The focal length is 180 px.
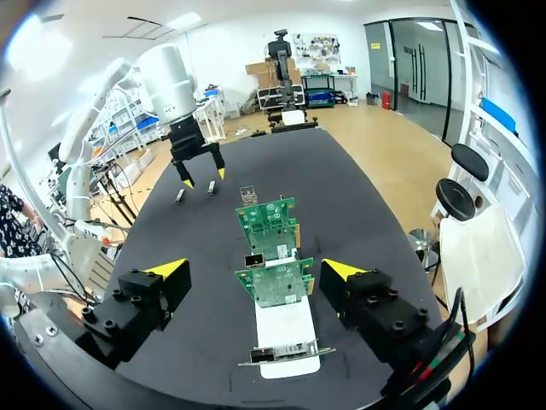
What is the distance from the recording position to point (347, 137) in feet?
6.873

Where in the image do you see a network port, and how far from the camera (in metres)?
[255, 260], 0.139 metres

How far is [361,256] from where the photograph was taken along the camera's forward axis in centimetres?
26.3

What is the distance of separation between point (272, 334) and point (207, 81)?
3878 millimetres

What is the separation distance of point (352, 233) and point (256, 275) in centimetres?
23.8

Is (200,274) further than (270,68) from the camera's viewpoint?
No

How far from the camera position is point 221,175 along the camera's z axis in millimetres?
473

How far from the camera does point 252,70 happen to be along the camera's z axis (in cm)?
264.9

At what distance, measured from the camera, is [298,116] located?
6.877 ft

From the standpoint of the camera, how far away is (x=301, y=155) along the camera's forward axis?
0.535 meters

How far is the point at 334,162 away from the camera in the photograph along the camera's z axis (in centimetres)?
48.0

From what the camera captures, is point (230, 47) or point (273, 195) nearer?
point (273, 195)

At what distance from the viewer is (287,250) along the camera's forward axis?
0.256m

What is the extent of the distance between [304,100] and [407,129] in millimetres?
1991

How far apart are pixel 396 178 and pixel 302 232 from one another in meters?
1.638

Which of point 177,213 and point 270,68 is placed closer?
point 177,213

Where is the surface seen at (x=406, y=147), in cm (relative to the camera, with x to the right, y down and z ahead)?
(191.0, -68.6, 173.0)

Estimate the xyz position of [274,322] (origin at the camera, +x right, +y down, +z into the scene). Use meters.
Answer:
(0.018, 0.173, 0.210)
